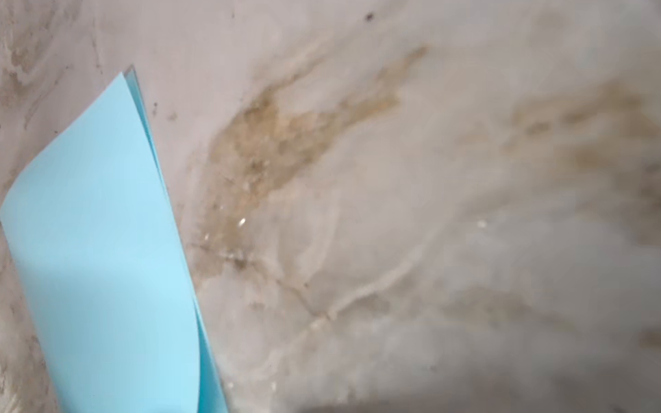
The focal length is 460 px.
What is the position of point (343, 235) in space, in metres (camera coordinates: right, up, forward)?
(0.002, -0.005, 0.086)

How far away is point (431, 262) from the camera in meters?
0.076

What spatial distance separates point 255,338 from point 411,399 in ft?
0.123

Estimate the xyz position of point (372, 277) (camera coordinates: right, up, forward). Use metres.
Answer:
(0.007, -0.012, 0.083)

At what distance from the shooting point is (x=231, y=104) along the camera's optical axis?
103mm

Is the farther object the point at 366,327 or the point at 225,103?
the point at 225,103

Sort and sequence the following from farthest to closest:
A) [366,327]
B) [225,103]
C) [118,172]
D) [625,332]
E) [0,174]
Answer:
[0,174] > [118,172] > [225,103] > [366,327] > [625,332]

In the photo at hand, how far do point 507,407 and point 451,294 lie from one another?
0.016m

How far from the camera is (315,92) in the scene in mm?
88

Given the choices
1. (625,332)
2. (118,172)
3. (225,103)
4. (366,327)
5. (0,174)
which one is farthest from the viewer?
(0,174)

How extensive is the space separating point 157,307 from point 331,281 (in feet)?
0.208

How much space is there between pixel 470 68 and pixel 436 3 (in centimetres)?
1.1

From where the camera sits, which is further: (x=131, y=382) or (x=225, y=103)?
(x=131, y=382)

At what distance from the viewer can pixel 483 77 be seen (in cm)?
7.0

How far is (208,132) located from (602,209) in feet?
0.261

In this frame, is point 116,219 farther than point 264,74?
Yes

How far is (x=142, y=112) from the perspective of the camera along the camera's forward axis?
12.6cm

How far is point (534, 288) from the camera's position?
68mm

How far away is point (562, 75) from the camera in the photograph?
0.065m

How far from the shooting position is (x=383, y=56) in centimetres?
8.0

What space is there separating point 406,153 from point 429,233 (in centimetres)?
1.3

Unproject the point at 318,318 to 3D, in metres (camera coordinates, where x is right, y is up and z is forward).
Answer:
(-0.003, -0.020, 0.090)

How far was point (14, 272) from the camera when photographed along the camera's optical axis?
203 millimetres
